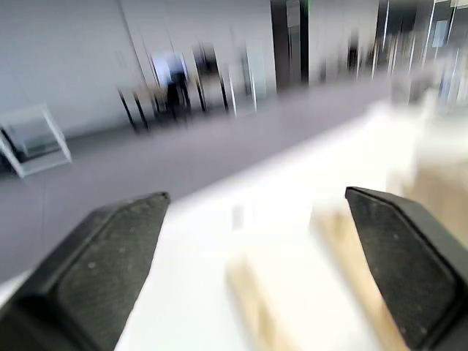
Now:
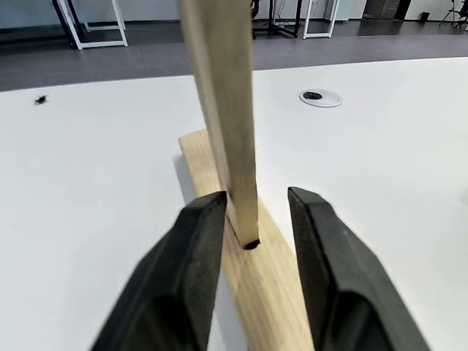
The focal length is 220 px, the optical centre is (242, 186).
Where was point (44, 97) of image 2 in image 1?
hidden
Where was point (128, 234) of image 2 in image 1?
out of view
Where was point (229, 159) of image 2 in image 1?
moved
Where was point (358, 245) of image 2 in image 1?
on the gripper
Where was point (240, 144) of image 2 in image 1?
moved
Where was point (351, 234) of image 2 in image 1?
on the gripper
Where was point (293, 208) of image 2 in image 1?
on the gripper
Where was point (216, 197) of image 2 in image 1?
on the gripper
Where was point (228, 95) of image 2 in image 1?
moved
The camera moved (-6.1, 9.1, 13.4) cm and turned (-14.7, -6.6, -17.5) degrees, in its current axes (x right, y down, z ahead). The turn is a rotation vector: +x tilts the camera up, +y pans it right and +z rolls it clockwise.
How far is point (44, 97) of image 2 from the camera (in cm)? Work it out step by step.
Match in image 1: hidden, so can't triangulate
Estimated depth ≈ 32.5 cm
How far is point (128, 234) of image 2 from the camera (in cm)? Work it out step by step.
Match in image 1: out of view, so can't triangulate
Estimated depth ≈ 17.1 cm
